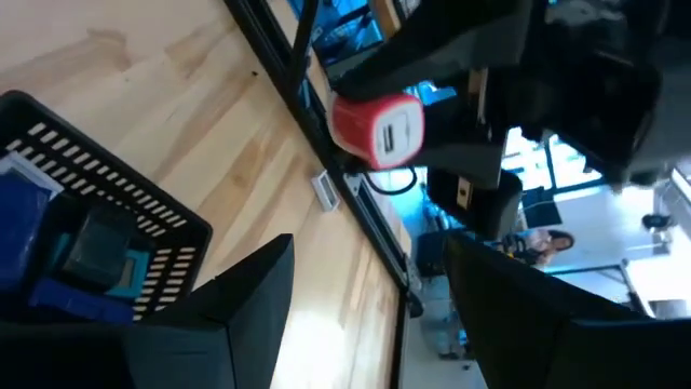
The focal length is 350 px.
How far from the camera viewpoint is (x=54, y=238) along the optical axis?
223 mm

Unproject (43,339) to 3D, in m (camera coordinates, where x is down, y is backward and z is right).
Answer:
(0.015, -0.035, -0.030)

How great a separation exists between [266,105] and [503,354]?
471 mm

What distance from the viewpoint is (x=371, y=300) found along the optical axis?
0.651 metres

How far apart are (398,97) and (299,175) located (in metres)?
0.397

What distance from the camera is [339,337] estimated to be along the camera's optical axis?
0.525m

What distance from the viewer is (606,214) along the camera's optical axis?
3.531 meters

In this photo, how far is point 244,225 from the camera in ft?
1.320

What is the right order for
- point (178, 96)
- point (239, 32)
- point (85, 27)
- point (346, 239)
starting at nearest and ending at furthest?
point (85, 27) < point (178, 96) < point (239, 32) < point (346, 239)

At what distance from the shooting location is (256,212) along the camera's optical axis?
42.6cm

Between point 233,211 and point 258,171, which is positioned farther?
point 258,171

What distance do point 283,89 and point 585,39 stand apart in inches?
16.84

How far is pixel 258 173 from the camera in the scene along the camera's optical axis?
1.466 ft

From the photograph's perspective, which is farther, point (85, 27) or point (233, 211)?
point (233, 211)

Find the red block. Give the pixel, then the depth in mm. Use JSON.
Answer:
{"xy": [377, 130], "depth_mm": 139}

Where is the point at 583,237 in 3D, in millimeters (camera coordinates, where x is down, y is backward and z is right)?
(472, -3628, 2494)

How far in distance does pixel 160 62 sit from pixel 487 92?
0.317 metres

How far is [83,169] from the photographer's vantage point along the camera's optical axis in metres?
0.233
